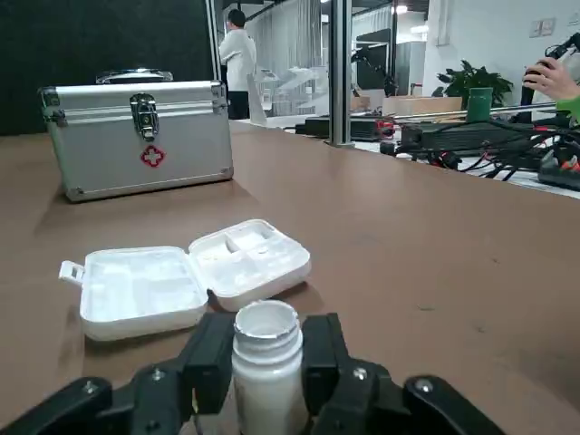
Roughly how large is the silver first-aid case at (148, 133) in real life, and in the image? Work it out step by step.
True size ≈ 24.2 cm
Edge pixels: (53, 145), (228, 124)
Size in the image = √((228 - 53)² + (145 - 124)²) = 176 px
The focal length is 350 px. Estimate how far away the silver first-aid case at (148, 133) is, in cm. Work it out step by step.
Distance = focal length × true size / size in the image = 350 × 24.2 / 176 = 48.1 cm
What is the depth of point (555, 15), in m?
2.962
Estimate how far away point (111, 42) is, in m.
1.561
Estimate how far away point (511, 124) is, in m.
0.746
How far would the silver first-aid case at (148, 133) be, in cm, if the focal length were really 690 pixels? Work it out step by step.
Distance = focal length × true size / size in the image = 690 × 24.2 / 176 = 94.9 cm
